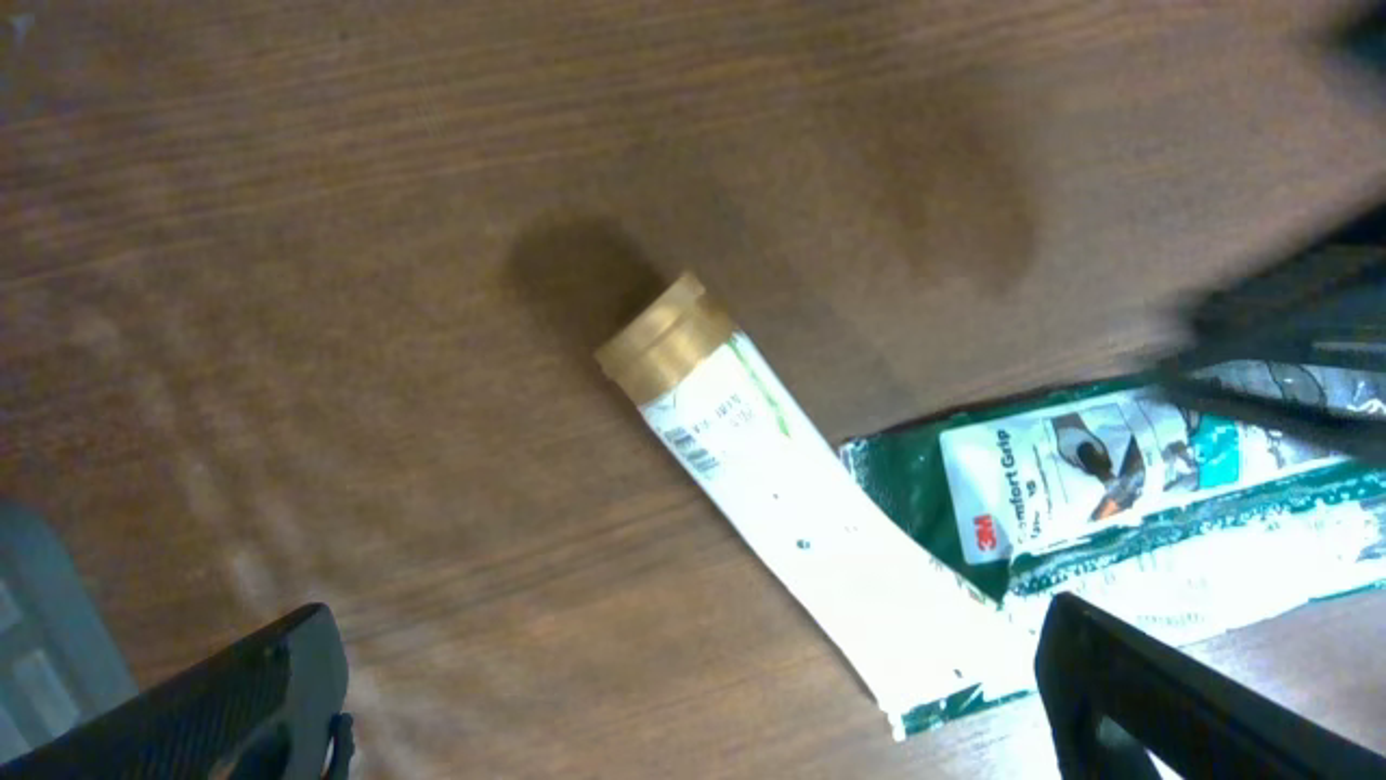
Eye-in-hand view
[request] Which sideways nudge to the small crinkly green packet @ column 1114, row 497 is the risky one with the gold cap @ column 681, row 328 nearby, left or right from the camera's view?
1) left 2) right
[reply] 1) left
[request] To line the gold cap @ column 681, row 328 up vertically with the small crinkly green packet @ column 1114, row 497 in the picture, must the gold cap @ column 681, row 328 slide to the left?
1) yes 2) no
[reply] 2) no
